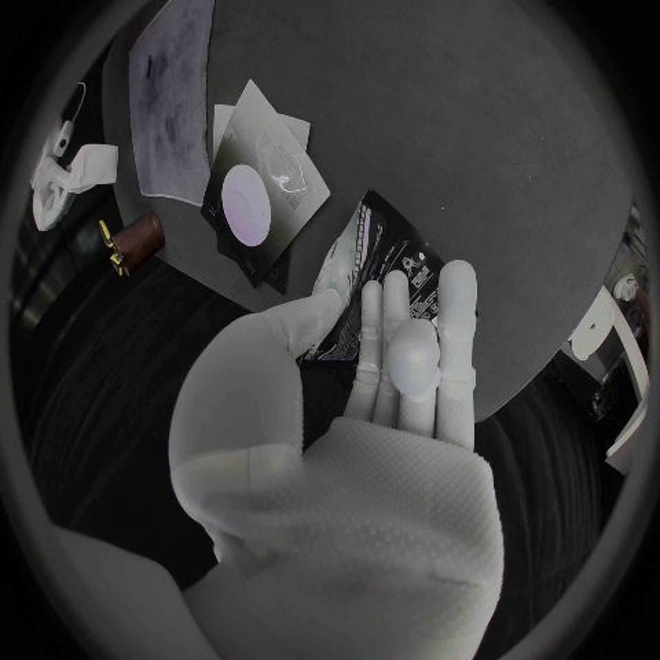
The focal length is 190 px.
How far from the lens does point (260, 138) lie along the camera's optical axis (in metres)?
0.141

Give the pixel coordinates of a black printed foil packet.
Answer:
(396, 235)

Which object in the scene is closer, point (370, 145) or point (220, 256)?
point (370, 145)

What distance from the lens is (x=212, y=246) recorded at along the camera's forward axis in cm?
25.9

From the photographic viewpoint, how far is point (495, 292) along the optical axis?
0.469ft

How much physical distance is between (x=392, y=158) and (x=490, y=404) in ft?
0.969

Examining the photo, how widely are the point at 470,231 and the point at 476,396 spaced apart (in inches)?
7.58

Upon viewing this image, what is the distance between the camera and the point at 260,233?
0.668ft

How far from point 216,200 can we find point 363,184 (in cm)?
19.4

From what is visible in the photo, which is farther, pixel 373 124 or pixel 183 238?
pixel 183 238

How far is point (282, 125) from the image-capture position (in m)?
0.130

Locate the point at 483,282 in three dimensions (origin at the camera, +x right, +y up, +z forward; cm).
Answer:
(14.8, 3.8, 14.5)

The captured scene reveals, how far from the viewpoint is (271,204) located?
0.178 metres

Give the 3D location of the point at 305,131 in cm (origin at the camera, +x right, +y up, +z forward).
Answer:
(-2.3, 14.1, 12.9)

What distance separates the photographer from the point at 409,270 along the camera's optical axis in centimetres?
17.0

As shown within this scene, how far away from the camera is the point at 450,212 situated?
129 mm

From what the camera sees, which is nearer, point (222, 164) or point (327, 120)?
point (327, 120)

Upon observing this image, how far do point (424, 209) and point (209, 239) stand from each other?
1.001 feet
